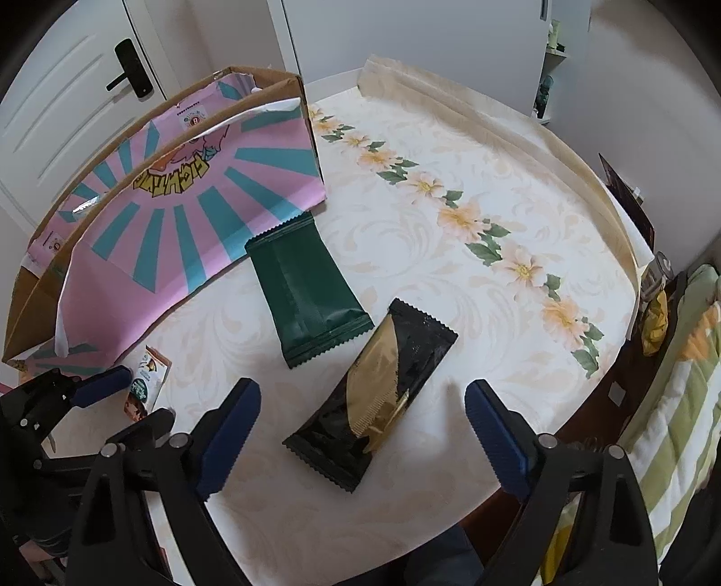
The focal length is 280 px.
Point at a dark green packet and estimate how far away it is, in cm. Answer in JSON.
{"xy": [316, 312], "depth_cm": 15.6}
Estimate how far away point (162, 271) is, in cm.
15.0
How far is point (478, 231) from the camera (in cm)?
17.6
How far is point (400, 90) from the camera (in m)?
0.248
